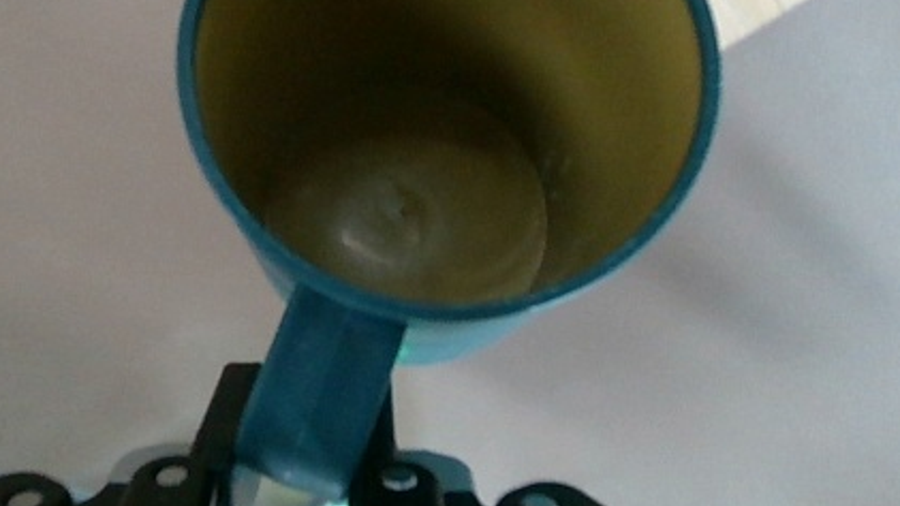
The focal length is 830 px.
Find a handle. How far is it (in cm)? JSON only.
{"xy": [319, 389], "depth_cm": 11.6}
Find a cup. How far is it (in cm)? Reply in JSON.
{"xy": [452, 67], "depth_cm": 17.5}
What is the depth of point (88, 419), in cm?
80.5
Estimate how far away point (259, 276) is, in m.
0.67
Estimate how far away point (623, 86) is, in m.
0.14
